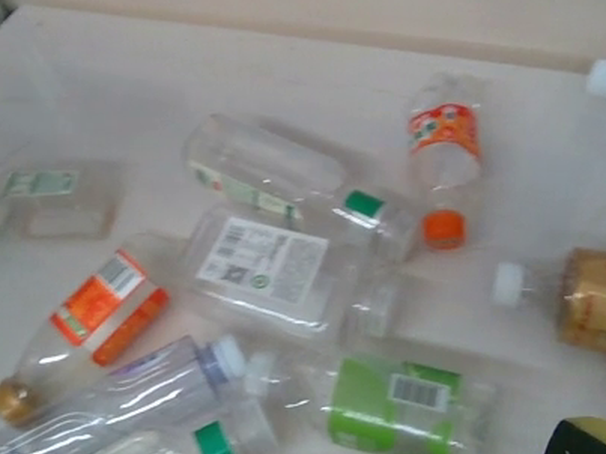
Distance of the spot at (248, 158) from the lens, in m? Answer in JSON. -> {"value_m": 0.487}
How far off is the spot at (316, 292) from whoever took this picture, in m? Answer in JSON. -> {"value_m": 0.419}
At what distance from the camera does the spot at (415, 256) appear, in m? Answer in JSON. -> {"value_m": 0.481}
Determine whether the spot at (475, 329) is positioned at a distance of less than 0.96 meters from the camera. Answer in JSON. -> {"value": true}
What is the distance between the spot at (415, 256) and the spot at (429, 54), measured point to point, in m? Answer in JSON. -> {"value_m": 0.241}
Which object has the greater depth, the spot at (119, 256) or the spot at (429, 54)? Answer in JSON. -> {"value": "spot at (429, 54)"}
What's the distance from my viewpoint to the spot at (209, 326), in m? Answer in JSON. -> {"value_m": 0.470}
